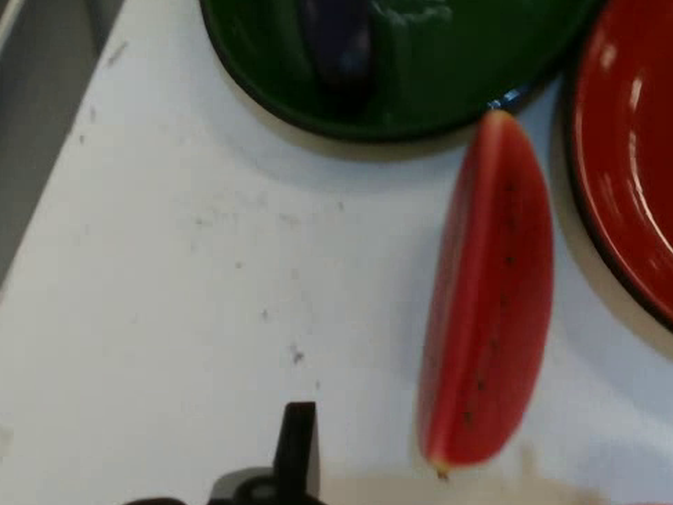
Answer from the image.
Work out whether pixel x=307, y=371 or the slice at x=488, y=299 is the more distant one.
pixel x=307, y=371
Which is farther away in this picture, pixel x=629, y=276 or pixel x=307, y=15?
pixel x=307, y=15
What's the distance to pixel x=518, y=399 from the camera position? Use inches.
approximately 14.2 inches
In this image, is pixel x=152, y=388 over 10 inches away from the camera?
yes
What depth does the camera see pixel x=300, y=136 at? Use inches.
approximately 18.3 inches
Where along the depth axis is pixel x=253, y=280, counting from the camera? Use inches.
approximately 17.6 inches
